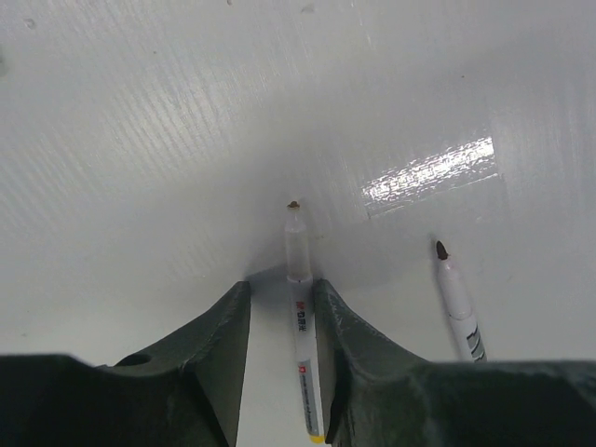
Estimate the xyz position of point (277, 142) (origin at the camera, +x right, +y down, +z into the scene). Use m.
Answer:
(-0.008, -0.029, 0.123)

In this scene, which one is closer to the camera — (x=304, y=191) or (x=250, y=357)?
(x=304, y=191)

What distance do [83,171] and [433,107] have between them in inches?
4.85

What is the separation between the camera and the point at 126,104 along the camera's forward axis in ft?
0.387

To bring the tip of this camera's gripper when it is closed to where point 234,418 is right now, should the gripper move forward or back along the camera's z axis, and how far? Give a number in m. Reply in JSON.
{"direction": "back", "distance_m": 0.031}

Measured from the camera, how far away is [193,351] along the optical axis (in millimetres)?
78

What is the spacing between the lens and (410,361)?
74 millimetres

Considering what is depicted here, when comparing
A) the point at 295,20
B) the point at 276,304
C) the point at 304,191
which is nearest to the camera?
the point at 295,20

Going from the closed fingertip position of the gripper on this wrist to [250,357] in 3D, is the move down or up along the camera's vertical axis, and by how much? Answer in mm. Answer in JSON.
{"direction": "down", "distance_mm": 35}

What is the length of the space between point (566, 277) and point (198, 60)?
16.1cm

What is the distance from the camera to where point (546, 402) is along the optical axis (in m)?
0.033

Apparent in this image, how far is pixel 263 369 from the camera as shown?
17.0 centimetres

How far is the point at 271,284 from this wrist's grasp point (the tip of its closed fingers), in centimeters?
0.5

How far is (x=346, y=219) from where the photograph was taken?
13.6 centimetres

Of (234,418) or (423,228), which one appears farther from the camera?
(423,228)

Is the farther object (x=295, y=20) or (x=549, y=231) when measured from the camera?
(x=549, y=231)

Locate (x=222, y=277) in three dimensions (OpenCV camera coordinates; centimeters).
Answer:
(-3.3, 2.1, 14.8)

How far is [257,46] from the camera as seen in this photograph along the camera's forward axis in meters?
0.110

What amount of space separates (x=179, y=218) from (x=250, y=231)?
0.027 m

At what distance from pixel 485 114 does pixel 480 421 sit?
4.39 inches

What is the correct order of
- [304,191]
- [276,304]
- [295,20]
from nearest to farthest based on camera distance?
[295,20] < [304,191] < [276,304]

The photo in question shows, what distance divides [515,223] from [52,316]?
0.643ft

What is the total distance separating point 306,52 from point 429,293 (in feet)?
0.338

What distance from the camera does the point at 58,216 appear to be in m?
0.136

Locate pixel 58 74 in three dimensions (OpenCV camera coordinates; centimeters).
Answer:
(-7.8, -4.8, 11.4)

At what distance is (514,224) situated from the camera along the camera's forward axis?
13.6 centimetres

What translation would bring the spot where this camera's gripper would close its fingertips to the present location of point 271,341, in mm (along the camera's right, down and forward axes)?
(-6, 27, 14)
